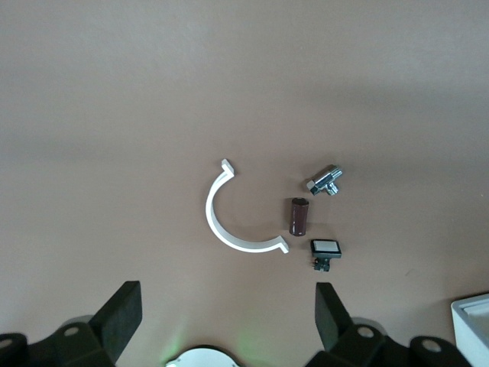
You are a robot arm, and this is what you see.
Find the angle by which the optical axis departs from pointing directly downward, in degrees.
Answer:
22
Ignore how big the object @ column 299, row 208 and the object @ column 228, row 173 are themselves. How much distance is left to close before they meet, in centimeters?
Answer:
1.9
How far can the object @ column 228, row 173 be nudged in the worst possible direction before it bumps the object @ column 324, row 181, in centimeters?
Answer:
9.2
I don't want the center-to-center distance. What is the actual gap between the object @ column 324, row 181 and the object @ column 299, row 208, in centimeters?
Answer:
1.9
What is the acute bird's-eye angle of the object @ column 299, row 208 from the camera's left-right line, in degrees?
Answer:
89
